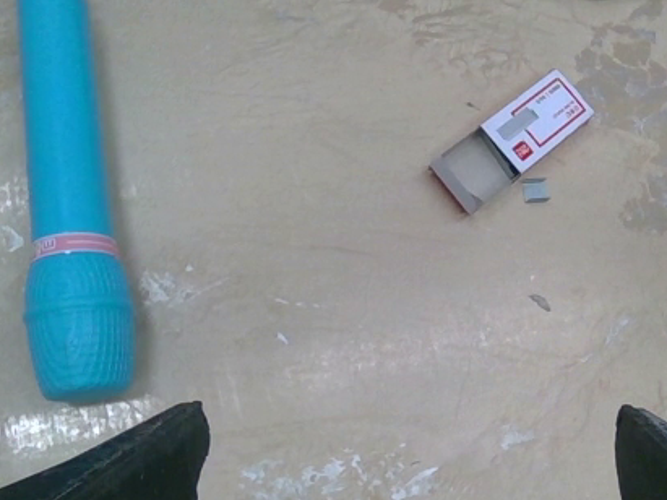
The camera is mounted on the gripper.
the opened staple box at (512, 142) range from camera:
0.397 m.
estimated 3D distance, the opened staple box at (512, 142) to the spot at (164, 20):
0.202 m.
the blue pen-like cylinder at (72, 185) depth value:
0.340 m.
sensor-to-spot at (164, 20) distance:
0.408 m.
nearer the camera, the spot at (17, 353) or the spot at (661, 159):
The spot at (17, 353).
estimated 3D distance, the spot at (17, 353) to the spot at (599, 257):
0.313 m.
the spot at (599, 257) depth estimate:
0.401 m.
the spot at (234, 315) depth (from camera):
0.366 m.
